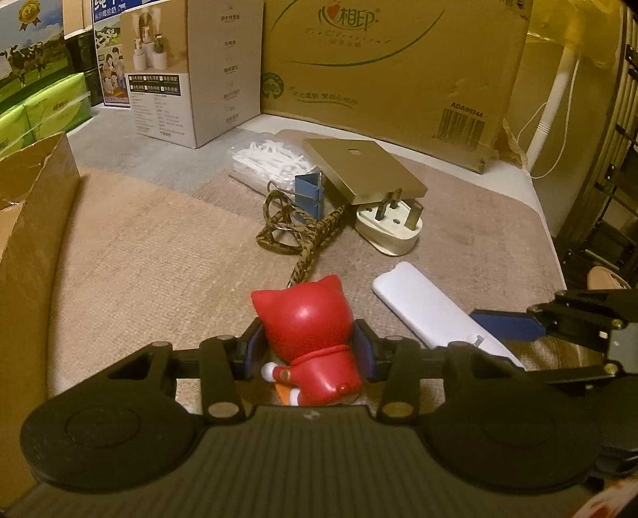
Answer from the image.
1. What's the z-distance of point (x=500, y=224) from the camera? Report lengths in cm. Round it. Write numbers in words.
Twenty-six centimetres
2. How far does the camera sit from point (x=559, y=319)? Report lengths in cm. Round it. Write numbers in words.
Thirteen centimetres
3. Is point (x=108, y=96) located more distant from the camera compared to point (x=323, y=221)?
Yes
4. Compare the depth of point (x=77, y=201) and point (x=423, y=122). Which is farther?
Point (x=423, y=122)
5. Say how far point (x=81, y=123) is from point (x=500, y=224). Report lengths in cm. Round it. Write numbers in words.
Sixty-five centimetres
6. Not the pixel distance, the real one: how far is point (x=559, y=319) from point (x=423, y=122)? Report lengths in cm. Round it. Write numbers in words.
Twenty-eight centimetres
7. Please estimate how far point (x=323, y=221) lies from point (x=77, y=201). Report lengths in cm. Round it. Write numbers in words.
Twenty-five centimetres
